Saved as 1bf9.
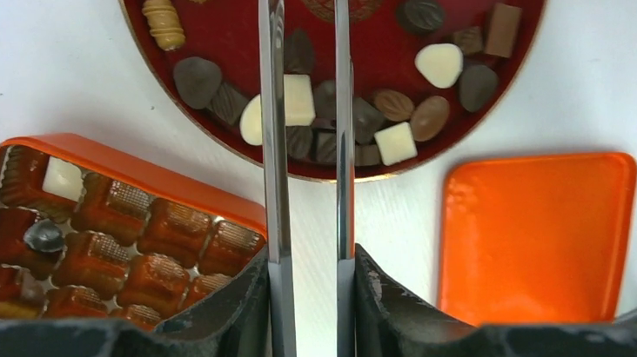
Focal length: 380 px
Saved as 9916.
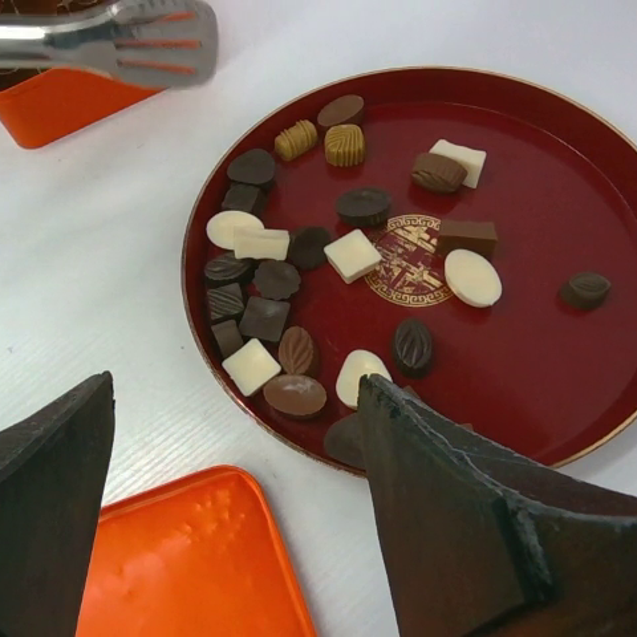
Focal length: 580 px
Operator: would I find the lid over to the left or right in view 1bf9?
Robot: Right
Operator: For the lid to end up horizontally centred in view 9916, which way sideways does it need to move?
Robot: Right
